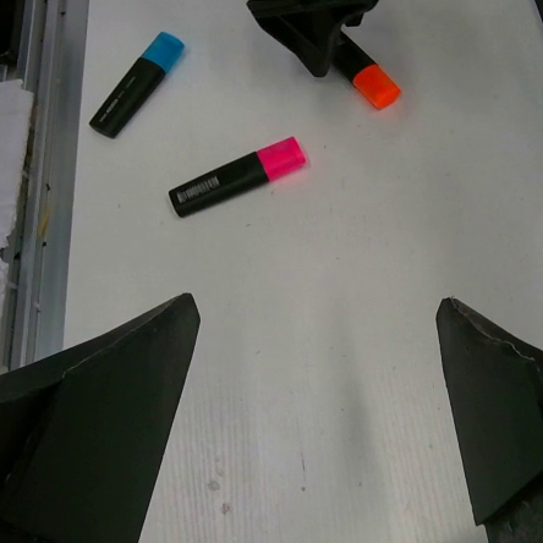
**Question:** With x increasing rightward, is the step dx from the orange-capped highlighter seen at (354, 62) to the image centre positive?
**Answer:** no

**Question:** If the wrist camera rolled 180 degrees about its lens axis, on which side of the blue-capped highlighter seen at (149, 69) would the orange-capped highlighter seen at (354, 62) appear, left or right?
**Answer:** left

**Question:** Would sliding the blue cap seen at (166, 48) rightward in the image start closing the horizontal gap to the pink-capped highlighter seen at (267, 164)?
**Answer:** yes

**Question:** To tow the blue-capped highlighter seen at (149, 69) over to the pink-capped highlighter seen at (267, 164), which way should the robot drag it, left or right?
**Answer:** right

